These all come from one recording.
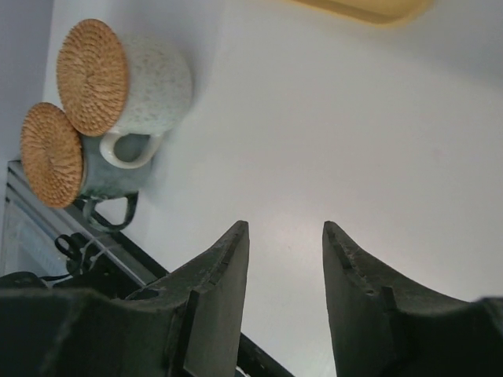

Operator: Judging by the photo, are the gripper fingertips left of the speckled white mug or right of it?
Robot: right
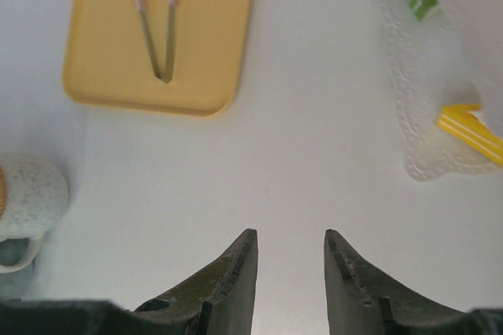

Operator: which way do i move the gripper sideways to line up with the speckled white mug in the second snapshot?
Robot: left
